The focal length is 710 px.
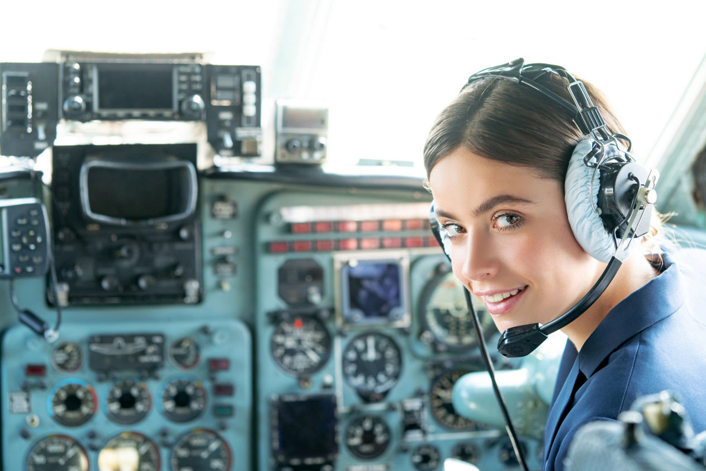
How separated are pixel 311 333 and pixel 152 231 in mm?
758

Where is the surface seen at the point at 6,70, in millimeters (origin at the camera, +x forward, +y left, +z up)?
(2410, 1181, 564)

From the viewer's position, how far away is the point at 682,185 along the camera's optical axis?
2.72 metres

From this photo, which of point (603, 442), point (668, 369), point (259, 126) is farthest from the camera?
point (259, 126)

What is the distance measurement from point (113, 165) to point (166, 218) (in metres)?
0.28

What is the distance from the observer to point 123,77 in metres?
2.48

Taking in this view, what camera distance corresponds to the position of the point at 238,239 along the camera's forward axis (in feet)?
9.55

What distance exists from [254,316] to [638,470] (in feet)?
8.33

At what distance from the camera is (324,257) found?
9.55 feet

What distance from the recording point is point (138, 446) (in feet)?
9.22

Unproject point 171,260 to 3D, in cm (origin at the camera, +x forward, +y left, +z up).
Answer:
(281, 72, -10)

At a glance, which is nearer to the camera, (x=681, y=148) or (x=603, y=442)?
(x=603, y=442)

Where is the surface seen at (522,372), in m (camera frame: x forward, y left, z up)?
(2.27, -0.55, -0.44)

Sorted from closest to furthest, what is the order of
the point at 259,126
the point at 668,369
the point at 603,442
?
the point at 603,442 < the point at 668,369 < the point at 259,126

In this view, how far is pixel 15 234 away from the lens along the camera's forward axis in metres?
2.42

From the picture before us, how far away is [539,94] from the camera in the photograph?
1.14 metres

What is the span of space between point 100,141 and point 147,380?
973 mm

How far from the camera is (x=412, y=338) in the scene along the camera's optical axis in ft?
9.69

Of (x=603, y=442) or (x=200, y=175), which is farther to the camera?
(x=200, y=175)

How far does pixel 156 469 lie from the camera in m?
2.82

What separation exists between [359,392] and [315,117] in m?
1.13

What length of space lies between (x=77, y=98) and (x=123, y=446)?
4.47 ft

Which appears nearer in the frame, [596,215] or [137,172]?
[596,215]
